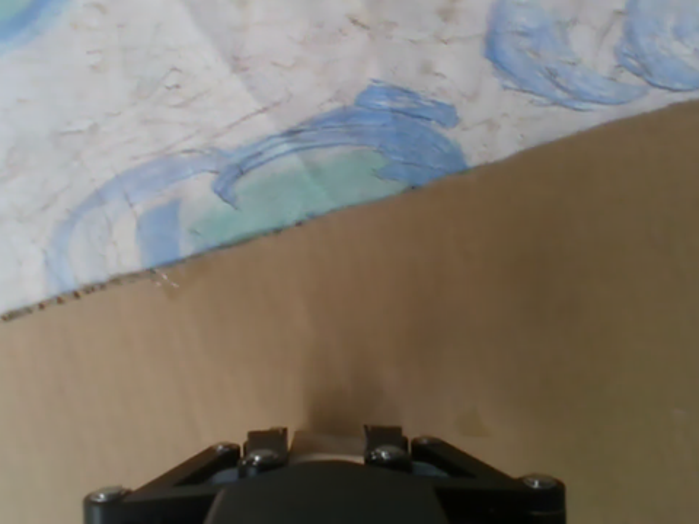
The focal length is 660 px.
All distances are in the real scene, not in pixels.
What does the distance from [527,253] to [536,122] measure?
0.06 meters

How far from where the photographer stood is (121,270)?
0.922 ft

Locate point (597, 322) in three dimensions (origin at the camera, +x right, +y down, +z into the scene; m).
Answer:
(0.107, 0.026, 0.287)

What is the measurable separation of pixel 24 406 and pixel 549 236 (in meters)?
0.23

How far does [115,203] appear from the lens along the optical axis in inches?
11.02

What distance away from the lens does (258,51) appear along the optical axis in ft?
0.93

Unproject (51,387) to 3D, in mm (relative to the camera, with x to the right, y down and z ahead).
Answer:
(-125, 53, 276)

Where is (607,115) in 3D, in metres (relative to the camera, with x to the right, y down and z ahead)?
(0.113, -0.064, 0.291)

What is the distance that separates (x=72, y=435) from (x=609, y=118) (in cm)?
26.8

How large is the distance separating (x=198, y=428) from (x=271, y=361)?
0.04 metres

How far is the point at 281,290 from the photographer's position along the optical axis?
0.28m

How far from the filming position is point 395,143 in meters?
0.29

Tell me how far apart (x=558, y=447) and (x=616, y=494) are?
1.30 inches

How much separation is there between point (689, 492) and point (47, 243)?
0.30 metres

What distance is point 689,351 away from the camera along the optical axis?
29.0 centimetres

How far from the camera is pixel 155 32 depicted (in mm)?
279

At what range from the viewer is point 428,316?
0.930 ft

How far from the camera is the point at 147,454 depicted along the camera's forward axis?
0.913 feet
